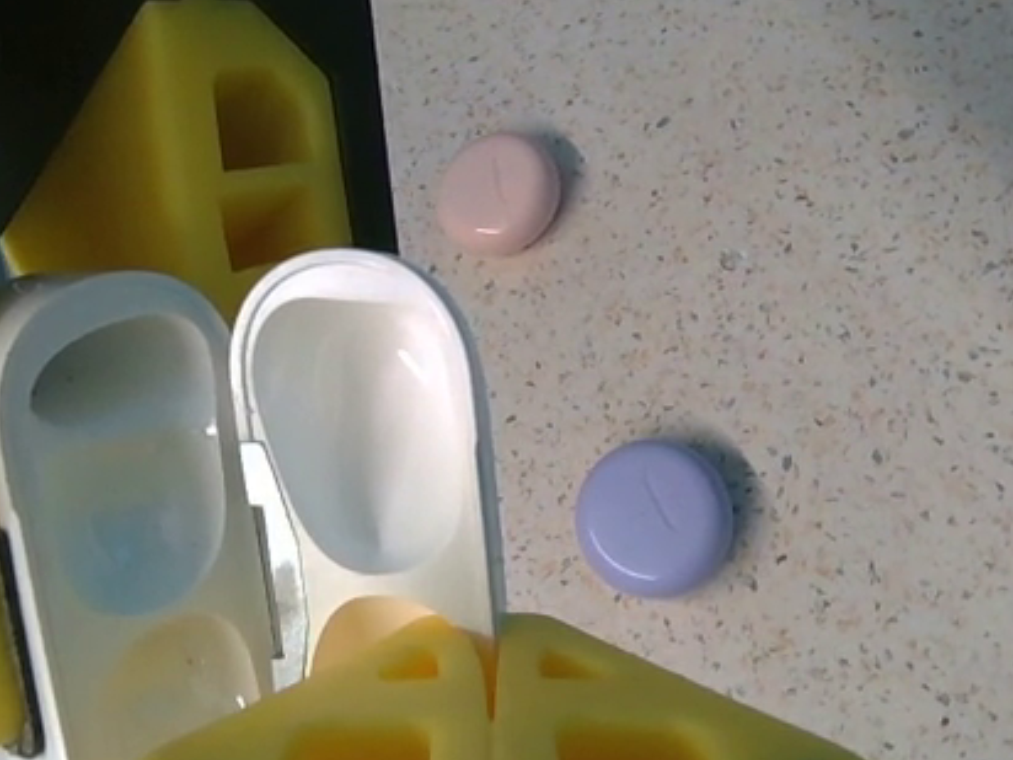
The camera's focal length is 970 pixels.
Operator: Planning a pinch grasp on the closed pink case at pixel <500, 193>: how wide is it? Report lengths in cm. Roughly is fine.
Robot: Around 5 centimetres
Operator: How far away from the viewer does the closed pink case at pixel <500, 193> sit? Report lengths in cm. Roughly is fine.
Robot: Around 36 centimetres
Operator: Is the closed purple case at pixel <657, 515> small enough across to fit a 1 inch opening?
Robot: No
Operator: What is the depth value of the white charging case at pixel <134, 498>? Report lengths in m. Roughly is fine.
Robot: Around 0.08 metres
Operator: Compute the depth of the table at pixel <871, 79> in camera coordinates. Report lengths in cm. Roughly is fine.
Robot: Around 33 centimetres
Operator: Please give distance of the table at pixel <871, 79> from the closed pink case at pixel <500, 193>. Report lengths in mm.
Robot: Around 136 millimetres
